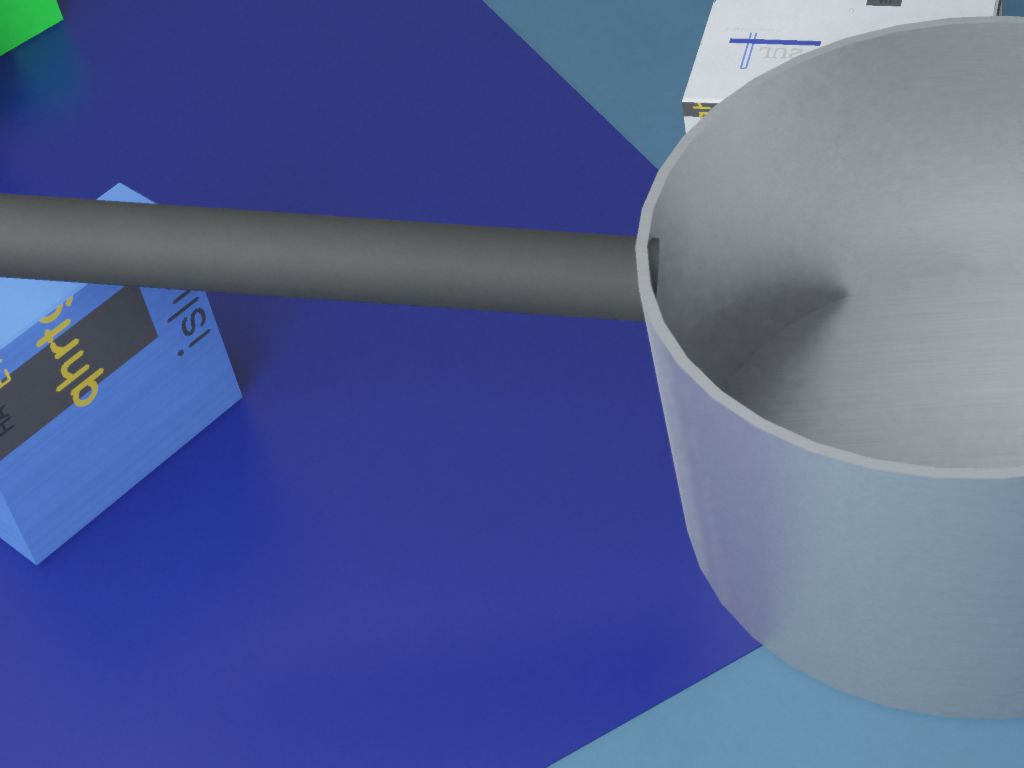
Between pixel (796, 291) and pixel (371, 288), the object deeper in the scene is pixel (796, 291).
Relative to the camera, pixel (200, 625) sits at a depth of 62 cm.
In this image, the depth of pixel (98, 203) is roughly 57 cm.
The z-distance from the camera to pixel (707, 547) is 59 cm.
